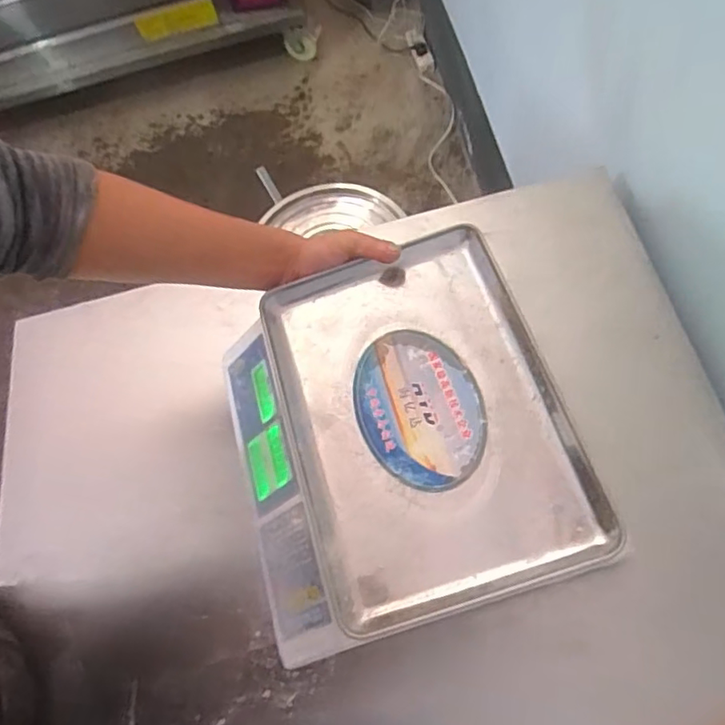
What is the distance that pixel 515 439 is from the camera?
50.7 cm

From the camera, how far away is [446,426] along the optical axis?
1.725 feet

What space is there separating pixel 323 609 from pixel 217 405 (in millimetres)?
305

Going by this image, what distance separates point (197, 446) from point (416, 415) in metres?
0.314

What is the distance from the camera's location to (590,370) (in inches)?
25.56

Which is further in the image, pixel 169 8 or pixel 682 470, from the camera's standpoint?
pixel 169 8

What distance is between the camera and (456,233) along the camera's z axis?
59.2 centimetres

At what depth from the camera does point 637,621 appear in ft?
1.764

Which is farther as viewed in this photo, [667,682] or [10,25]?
[10,25]

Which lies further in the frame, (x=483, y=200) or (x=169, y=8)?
(x=169, y=8)

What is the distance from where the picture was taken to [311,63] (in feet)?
7.028

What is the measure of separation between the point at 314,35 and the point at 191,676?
206.6 centimetres

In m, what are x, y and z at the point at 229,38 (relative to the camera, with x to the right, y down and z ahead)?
(-0.474, -1.155, 2.090)

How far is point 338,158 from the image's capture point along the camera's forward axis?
1913 mm

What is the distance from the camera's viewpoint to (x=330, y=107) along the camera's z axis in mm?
2028

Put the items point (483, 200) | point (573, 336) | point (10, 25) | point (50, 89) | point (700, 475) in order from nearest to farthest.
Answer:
point (700, 475), point (573, 336), point (483, 200), point (10, 25), point (50, 89)

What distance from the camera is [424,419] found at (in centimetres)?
53.3

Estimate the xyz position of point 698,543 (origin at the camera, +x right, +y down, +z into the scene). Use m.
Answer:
(0.316, 0.170, 0.551)

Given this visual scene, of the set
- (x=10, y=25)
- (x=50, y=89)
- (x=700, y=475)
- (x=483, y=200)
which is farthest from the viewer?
(x=50, y=89)

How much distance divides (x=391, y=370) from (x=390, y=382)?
13mm

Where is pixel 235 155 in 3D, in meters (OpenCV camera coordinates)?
(-0.433, -0.706, 2.005)

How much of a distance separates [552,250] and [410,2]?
5.350ft

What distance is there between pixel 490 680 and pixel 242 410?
14.14 inches
